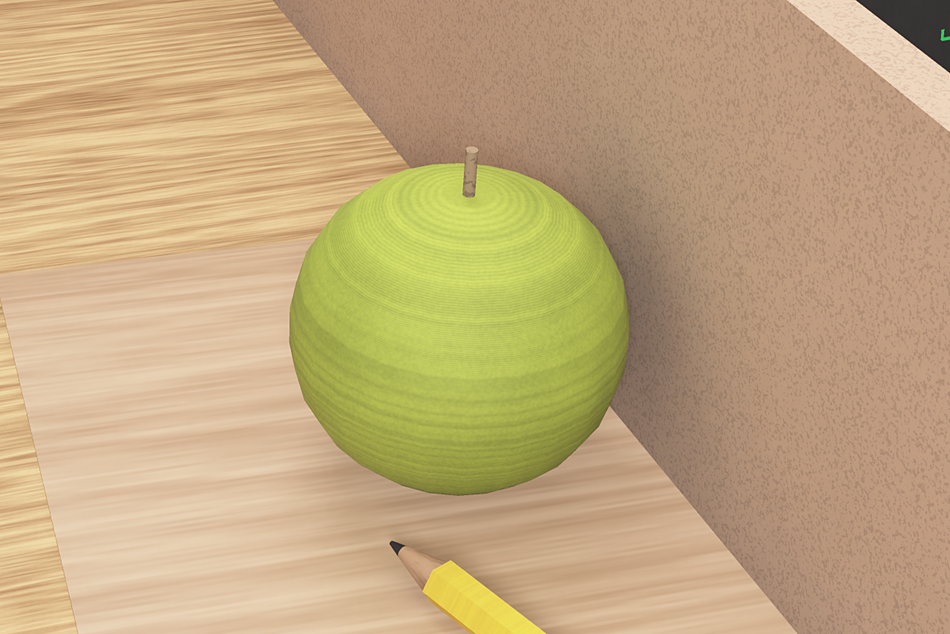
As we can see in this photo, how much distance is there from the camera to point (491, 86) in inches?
19.74

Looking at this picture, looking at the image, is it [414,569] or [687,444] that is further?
[687,444]

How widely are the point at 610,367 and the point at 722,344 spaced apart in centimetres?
2.3

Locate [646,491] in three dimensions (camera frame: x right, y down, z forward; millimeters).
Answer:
(36, 37, 452)

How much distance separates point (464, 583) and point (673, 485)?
63mm

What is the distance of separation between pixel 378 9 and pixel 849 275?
21.4 centimetres

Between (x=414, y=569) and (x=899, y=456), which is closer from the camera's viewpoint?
(x=899, y=456)

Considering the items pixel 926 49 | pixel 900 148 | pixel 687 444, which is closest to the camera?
pixel 900 148

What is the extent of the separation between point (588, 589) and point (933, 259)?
0.110 m

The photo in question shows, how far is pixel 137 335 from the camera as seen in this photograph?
48.8cm

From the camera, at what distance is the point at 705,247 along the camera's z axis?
423 millimetres

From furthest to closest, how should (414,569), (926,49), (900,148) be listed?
(926,49)
(414,569)
(900,148)

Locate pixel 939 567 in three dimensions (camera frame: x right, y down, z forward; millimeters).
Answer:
(80, 43, 369)

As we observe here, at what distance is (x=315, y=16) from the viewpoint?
0.602m

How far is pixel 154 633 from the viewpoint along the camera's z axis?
40.8 cm

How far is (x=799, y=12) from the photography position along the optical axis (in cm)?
37.5

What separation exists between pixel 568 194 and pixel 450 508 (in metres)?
0.078

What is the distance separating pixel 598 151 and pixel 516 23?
43mm

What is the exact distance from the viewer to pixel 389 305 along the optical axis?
1.345 ft

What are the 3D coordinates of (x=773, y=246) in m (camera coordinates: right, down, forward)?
(0.055, -0.013, 0.399)

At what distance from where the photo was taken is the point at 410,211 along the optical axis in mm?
420

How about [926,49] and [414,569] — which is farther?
[926,49]

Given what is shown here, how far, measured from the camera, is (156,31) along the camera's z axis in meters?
0.612
